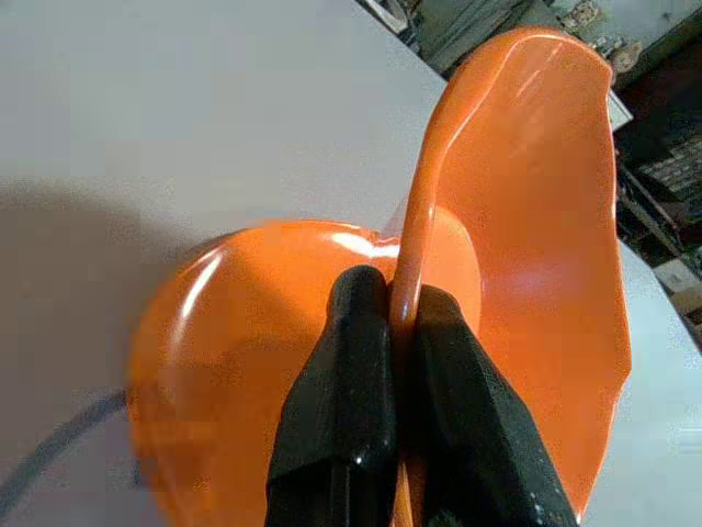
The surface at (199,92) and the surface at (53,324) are 18.1 cm apart.
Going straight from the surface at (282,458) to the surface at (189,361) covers 13.5 cm.
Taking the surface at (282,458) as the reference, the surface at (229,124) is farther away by 22.7 cm.
